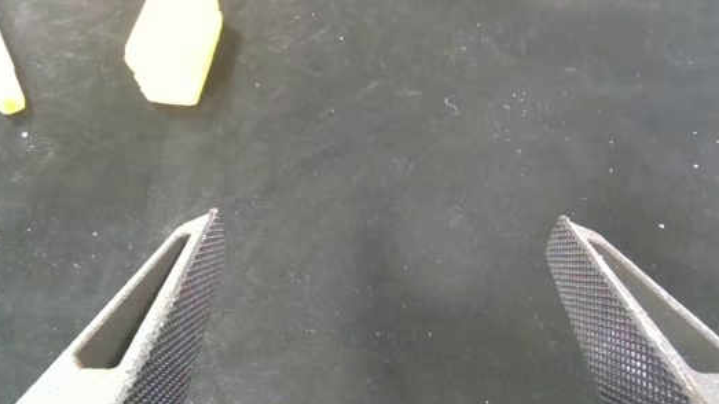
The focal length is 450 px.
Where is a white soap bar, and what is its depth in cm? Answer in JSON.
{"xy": [173, 36], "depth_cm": 21.5}
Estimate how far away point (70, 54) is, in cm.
25.1
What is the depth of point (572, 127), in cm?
24.2
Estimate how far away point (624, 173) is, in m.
0.233
